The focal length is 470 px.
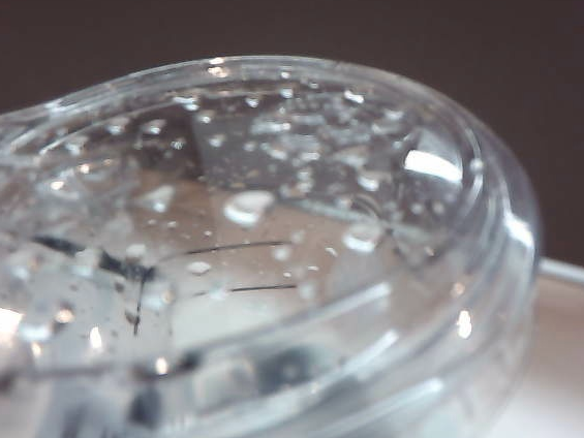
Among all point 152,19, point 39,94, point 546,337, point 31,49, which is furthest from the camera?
point 39,94

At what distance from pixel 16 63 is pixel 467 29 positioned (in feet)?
1.544

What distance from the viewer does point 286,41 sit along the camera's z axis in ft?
1.099

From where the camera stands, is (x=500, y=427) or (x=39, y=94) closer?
(x=500, y=427)

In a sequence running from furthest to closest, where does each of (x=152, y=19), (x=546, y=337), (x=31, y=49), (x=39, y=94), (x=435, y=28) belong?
(x=39, y=94) > (x=31, y=49) > (x=152, y=19) > (x=546, y=337) > (x=435, y=28)

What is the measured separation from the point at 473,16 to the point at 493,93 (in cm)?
4.8

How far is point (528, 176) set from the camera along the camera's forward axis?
0.310 m

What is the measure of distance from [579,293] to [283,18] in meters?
0.290

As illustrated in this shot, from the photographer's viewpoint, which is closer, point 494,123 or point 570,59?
point 570,59

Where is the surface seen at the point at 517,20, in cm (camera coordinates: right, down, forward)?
(12.4, -11.0, 25.8)

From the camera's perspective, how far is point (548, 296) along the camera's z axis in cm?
34.3

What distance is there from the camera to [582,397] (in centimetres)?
28.2

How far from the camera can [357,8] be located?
296 mm

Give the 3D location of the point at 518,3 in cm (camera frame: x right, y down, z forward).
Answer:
(12.2, -11.6, 25.2)

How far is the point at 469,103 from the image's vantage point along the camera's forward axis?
11.77 inches

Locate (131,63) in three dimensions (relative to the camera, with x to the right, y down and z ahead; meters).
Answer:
(-0.144, -0.140, 0.426)

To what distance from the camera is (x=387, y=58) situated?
307 millimetres

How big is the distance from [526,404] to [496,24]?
0.731ft

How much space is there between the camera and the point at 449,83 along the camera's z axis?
29.7cm

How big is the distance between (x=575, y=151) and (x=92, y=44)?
405 mm

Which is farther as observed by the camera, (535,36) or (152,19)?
(152,19)

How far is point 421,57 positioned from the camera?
29.6cm
